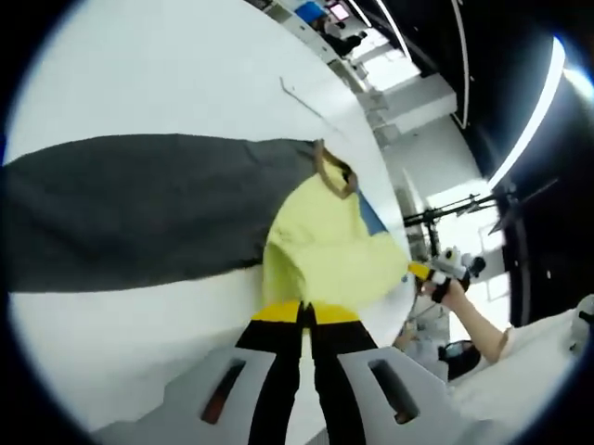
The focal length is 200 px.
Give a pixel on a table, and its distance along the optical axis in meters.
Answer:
[299, 97], 0.366 meters

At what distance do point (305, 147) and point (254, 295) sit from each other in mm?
209

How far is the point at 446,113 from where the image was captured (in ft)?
10.358

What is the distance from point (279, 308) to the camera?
0.338 feet

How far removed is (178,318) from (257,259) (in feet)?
0.289

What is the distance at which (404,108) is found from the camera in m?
3.336

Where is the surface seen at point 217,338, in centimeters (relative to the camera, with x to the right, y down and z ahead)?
(-6.7, 9.3, 12.0)

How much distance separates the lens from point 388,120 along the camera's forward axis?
3.550 metres

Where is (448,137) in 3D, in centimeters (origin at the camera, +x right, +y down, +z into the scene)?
(353.8, -197.4, 358.5)

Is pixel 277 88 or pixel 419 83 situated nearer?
pixel 277 88

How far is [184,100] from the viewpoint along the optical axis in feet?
0.494

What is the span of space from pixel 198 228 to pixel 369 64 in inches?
248.01

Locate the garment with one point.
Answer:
[325,246]

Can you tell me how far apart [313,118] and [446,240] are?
173.47 inches

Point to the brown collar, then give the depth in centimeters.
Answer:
(332, 169), 35.7 centimeters

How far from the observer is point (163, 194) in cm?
11.7

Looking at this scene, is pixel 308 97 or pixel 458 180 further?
pixel 458 180

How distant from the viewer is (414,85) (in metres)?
3.163

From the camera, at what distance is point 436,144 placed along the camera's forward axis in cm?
378.1

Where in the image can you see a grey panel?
[130,209]

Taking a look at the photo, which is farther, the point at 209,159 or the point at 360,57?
the point at 360,57
